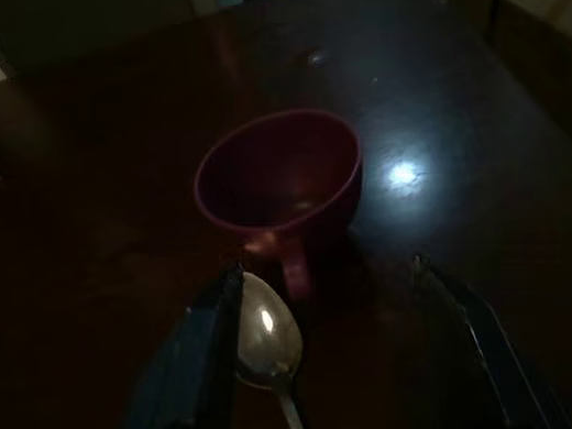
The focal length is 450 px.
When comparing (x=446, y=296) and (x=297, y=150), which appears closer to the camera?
(x=446, y=296)

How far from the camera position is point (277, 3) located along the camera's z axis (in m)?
0.548

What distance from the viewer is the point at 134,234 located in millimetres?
328

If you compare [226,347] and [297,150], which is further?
[297,150]

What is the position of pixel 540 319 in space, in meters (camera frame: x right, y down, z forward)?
(0.122, 0.050, 0.210)

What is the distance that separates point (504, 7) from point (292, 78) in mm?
997

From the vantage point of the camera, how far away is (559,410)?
0.066 metres

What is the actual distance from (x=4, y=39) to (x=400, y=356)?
1.150 m

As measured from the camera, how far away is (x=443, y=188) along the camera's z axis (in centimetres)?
28.2

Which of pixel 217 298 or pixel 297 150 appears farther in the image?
pixel 297 150

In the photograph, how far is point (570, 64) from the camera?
974mm

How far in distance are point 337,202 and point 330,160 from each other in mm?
61

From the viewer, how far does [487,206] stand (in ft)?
0.866

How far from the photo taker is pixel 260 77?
43.8 centimetres

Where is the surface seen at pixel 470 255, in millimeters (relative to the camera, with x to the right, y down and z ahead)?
(101, 23, 244)

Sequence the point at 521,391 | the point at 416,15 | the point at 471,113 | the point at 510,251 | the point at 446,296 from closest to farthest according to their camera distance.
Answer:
the point at 521,391
the point at 446,296
the point at 510,251
the point at 471,113
the point at 416,15

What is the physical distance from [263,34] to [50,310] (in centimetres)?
35.7

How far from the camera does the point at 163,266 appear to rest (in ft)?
0.982

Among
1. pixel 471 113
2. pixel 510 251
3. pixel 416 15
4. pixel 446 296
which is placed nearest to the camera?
pixel 446 296

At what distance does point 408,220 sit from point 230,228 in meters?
0.117

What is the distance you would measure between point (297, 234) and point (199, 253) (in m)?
0.106

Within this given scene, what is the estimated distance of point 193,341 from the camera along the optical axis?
3.05 inches

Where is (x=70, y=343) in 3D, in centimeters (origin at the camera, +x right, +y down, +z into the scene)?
(-13.3, 8.0, 27.6)
